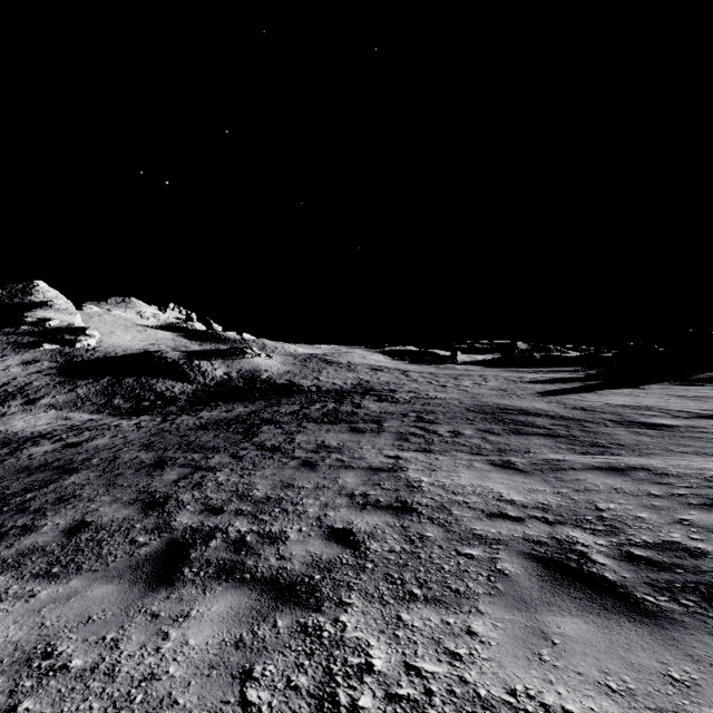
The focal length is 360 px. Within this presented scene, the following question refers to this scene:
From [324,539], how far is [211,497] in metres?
2.90

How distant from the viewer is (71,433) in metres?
15.8

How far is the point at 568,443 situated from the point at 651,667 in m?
7.97

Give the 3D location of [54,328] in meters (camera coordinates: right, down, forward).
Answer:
(-48.04, -4.51, 56.62)

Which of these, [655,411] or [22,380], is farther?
[22,380]

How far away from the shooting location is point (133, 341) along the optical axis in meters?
58.3

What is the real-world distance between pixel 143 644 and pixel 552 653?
282 cm

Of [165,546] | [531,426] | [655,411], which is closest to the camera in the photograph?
[165,546]

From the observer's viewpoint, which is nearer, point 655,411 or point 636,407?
point 655,411

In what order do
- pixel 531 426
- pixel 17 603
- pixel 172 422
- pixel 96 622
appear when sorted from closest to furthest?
1. pixel 96 622
2. pixel 17 603
3. pixel 531 426
4. pixel 172 422

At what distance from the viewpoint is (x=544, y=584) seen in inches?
117

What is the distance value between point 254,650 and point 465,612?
1.55 metres

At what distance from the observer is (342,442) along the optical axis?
1032 cm

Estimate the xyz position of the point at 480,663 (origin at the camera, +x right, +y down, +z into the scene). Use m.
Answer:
(0.76, 1.87, 2.17)

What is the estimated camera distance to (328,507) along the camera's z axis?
5.29 metres

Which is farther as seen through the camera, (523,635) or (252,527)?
(252,527)

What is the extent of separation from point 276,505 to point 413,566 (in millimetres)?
2809

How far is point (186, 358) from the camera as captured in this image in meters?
41.3

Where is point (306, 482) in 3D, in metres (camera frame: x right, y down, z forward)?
(-0.93, 2.37, 6.68)

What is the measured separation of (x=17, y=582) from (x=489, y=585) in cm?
497

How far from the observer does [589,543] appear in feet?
11.9

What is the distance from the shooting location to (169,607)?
3.11m

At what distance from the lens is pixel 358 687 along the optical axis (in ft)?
6.71
